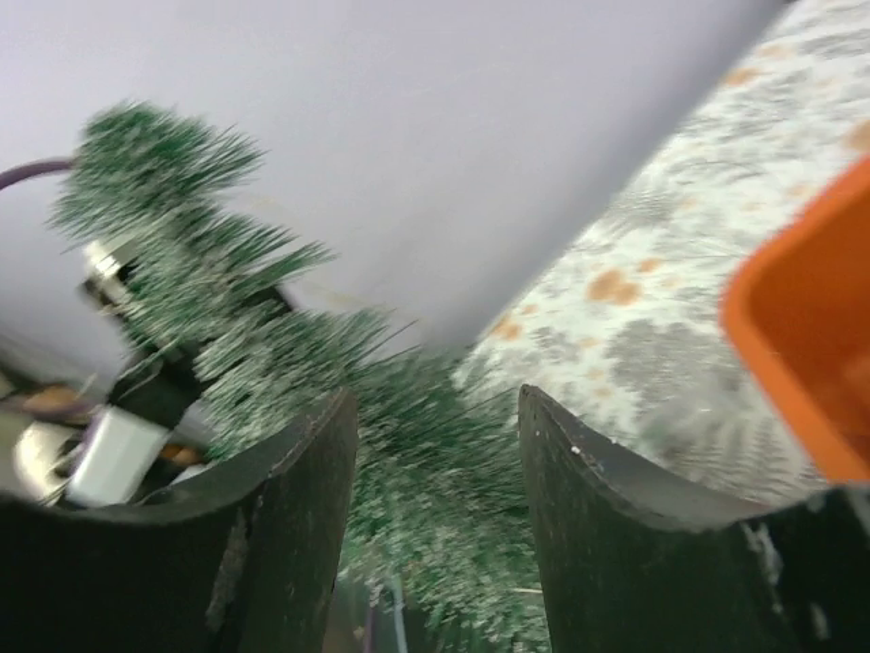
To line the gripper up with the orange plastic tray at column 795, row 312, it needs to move 0.224 m right.
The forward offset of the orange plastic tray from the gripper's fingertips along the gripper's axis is 0.139 m.
